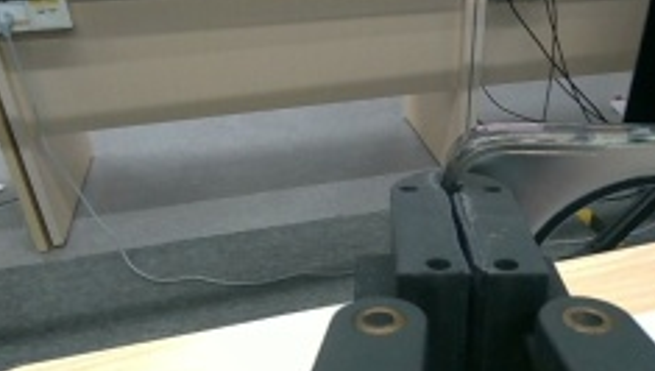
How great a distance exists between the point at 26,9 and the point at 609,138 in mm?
1567

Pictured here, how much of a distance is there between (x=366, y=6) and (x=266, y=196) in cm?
68.0

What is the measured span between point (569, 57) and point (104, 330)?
4.706ft

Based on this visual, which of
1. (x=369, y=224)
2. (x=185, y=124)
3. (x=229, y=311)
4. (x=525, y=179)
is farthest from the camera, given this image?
(x=185, y=124)

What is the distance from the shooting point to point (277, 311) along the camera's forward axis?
1470 millimetres

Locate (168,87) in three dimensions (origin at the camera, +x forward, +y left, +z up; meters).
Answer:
(1.611, 0.403, 0.252)

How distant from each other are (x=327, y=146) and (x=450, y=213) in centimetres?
210.7

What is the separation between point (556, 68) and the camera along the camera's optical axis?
1711 millimetres

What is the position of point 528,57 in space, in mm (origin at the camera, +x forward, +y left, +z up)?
(1700, -584, 373)

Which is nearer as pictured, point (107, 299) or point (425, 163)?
point (107, 299)

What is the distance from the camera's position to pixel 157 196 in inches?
77.75

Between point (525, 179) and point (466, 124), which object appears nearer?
point (525, 179)

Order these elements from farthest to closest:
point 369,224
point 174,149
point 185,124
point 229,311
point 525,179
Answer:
point 185,124 > point 174,149 > point 369,224 > point 229,311 > point 525,179

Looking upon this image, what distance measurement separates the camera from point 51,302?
5.102ft

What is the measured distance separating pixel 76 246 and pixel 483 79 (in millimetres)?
1243

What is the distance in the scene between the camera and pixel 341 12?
1572 millimetres

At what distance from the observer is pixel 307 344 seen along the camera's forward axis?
472 mm

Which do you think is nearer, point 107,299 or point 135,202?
point 107,299

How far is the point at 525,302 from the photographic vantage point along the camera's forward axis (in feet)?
0.24

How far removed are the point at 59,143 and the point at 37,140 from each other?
0.24 metres

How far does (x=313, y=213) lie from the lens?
1.83 meters

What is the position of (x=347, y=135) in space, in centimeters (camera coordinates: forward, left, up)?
(227.6, -8.0, 18.8)

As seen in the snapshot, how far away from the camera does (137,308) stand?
1.52 meters
